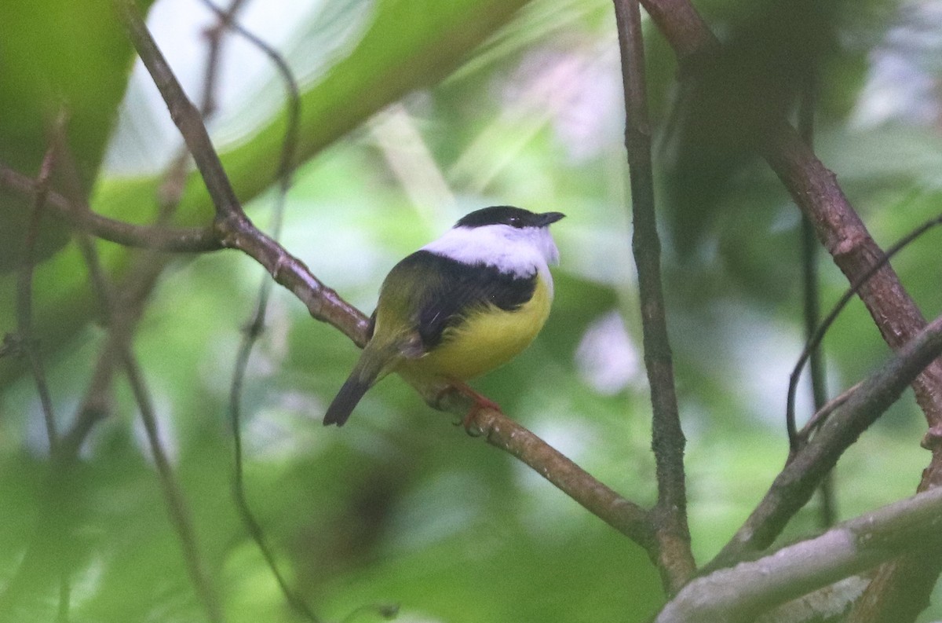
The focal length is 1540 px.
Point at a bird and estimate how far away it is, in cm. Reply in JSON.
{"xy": [460, 306], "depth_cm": 50.1}
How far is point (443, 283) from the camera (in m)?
0.508
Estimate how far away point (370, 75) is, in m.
0.434
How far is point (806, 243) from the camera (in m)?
0.382
